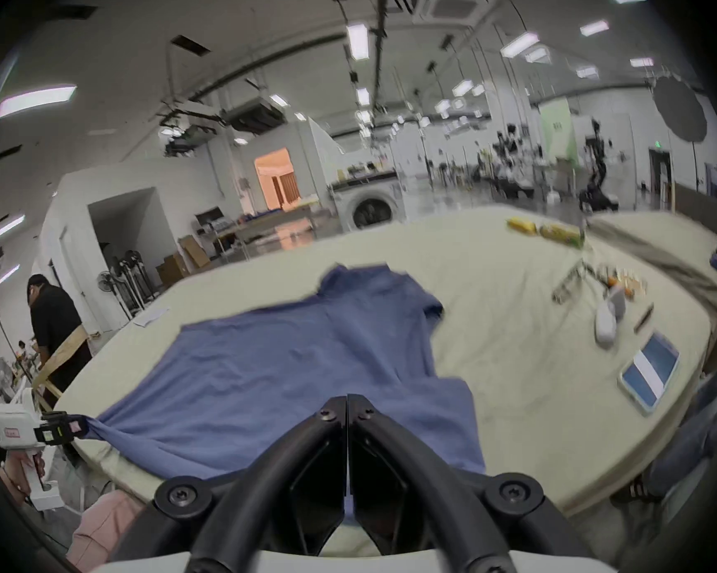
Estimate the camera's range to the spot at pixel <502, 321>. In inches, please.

Around 13.2 in.

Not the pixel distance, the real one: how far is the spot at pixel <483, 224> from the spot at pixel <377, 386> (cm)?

Around 77.9 cm.

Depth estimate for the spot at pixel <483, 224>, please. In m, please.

Around 0.804 m.

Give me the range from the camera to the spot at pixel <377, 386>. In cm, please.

Around 29.2 cm.

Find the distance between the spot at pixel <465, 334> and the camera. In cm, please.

Around 33.6 cm.

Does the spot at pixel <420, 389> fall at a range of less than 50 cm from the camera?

Yes.

